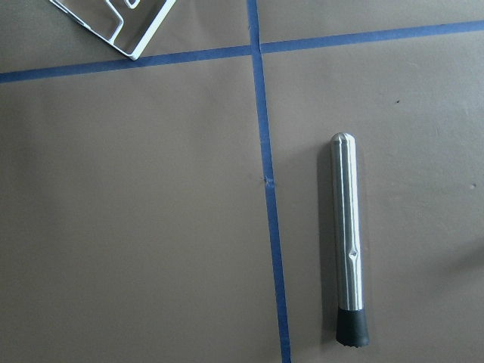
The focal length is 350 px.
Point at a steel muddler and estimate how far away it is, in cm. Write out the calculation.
Position in the image: (349, 250)
Endpoints: (346, 133), (352, 346)
Size in pixels = √((352 - 346)² + (346 - 133)²) = 213 px
Physical size ≈ 20.7 cm
Depth = focal length · physical size / size in pixels = 350 · 20.7 / 213 = 34.0 cm
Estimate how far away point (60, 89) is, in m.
0.359
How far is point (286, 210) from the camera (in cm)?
36.1
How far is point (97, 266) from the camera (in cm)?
36.7
